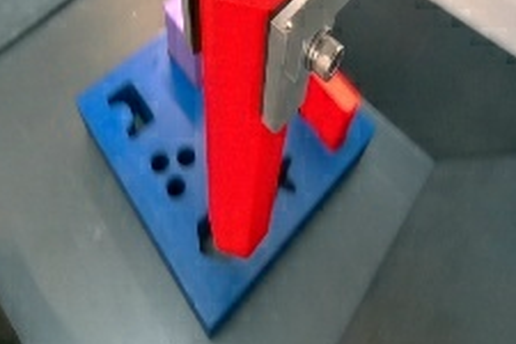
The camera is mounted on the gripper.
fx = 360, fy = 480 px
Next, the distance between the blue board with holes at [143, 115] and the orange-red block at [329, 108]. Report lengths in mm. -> 202
